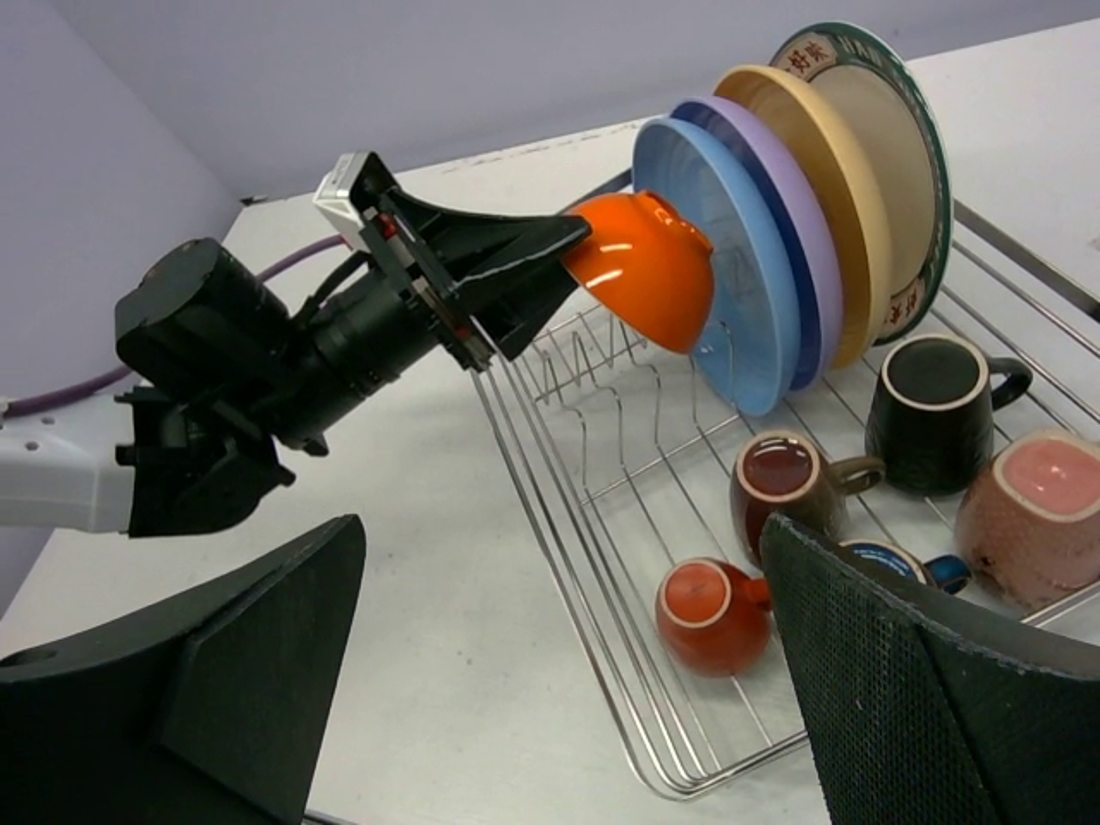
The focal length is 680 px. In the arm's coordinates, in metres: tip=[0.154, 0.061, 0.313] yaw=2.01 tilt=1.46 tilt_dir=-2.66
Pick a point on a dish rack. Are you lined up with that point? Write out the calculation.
Dish rack: pixel (576, 473)
Where the gripper would land if lowered straight down: (769, 721)
Offset right in the picture ≈ -0.117 m
Offset up in the picture ≈ 0.189 m
Picture right, in the arm's axes = (cos(yaw), sin(yaw)) = (cos(2.01), sin(2.01)) = (-0.425, 0.905)
Picture up, in the arm's axes = (-sin(yaw), cos(yaw)) = (-0.905, -0.425)
Move = offset right * picture right + offset up * picture up = -0.117 * (-0.425, 0.905) + 0.189 * (-0.905, -0.425) = (-0.121, -0.186) m
Target = tip + move = (0.154, 0.061) + (-0.121, -0.186) = (0.033, -0.125) m
Distance to move = sqrt((-0.121)^2 + (-0.186)^2) = 0.222 m
Lined up (within 0.02 m)? 0.222 >= 0.02, so no
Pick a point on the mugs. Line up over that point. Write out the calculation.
Mugs: pixel (782, 488)
Where the gripper would land if lowered straight down: (769, 721)
Offset right in the picture ≈ 0.038 m
Offset up in the picture ≈ 0.092 m
Picture right, in the arm's axes = (cos(yaw), sin(yaw)) = (cos(2.01), sin(2.01)) = (-0.425, 0.905)
Picture up, in the arm's axes = (-sin(yaw), cos(yaw)) = (-0.905, -0.425)
Move = offset right * picture right + offset up * picture up = 0.038 * (-0.425, 0.905) + 0.092 * (-0.905, -0.425) = (-0.099, -0.005) m
Target = tip + move = (0.154, 0.061) + (-0.099, -0.005) = (0.055, 0.056) m
Distance to move = sqrt((-0.099)^2 + (-0.005)^2) = 0.099 m
Lined up before moving (within 0.02 m)? 0.099 >= 0.02, so no
